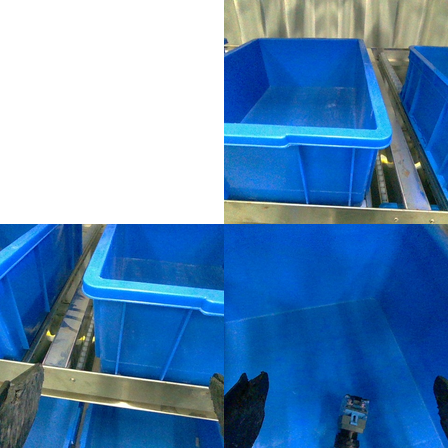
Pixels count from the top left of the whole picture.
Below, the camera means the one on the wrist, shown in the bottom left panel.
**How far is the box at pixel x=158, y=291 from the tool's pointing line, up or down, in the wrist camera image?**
Up 0.009 m

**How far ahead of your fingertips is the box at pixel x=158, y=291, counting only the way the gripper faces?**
0.095 m

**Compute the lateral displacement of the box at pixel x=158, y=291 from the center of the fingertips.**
Right 0.037 m

